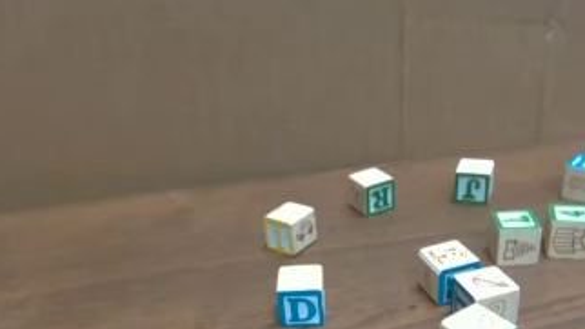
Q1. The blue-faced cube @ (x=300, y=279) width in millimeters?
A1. 29mm

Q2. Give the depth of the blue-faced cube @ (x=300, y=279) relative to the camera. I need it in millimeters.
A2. 387mm

